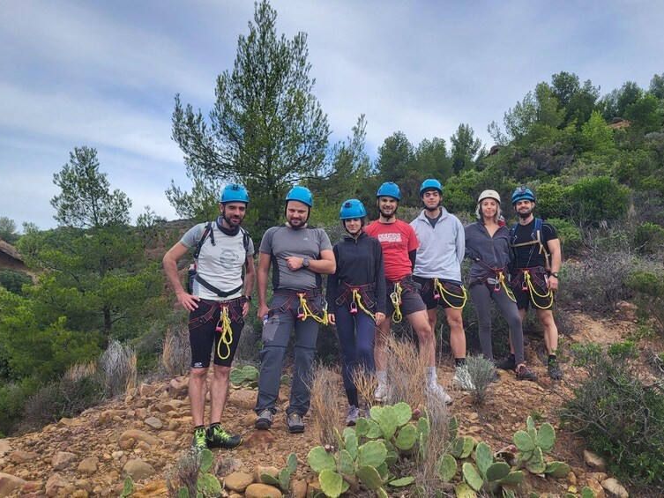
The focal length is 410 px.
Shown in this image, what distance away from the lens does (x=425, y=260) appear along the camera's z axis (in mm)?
4067

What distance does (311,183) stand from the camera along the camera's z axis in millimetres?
11776

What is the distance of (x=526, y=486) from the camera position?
2.43 m

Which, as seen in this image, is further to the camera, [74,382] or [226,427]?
[74,382]

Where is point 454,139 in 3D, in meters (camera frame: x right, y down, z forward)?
(10.46, -9.34, 35.34)

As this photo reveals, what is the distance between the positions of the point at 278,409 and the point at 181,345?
2575 millimetres

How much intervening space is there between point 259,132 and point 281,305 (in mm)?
7989

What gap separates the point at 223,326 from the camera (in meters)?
3.10

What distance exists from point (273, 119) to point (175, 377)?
7640 mm

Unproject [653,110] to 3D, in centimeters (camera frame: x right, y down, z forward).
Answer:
(1733, -746, 2239)

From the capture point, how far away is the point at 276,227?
3515 millimetres

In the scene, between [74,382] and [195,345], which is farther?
[74,382]

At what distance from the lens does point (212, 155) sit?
1144 cm

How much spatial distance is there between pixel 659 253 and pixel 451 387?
234 inches

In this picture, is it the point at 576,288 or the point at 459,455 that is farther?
the point at 576,288

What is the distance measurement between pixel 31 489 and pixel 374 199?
17.2 meters

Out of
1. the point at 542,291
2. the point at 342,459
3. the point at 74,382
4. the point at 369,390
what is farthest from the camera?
the point at 74,382

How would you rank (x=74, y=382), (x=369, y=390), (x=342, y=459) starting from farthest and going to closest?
(x=74, y=382), (x=369, y=390), (x=342, y=459)

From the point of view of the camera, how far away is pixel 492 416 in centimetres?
330

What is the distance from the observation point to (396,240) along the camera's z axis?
3763mm

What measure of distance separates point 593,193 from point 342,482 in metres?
10.5

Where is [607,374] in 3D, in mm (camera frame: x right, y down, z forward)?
(1966, 895, 2969)

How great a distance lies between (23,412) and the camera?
24.9ft
